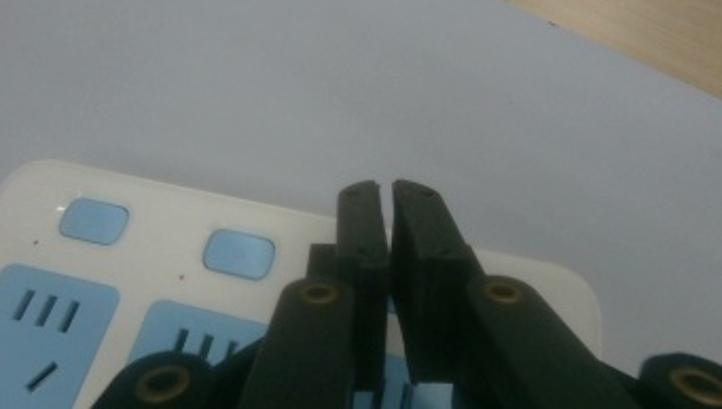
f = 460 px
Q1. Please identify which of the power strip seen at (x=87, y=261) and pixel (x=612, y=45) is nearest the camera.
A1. the power strip seen at (x=87, y=261)

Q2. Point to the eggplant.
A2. can't see any eggplant

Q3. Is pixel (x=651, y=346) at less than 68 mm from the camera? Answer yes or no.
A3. no

